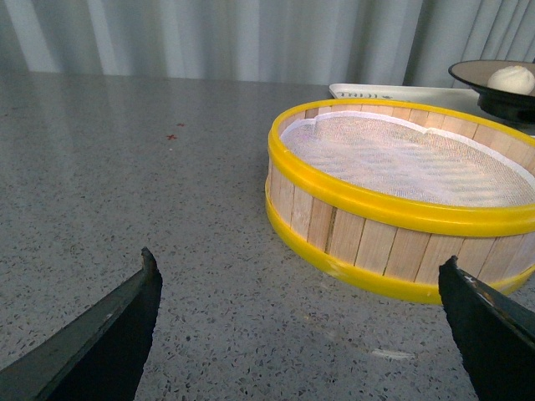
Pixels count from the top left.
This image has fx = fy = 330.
With respect to the gripper tips, the lateral displacement of the steamer basket at (393,217) is 2.3 in to the right.
The camera sees the steamer basket at (393,217) at a depth of 7.1 in.
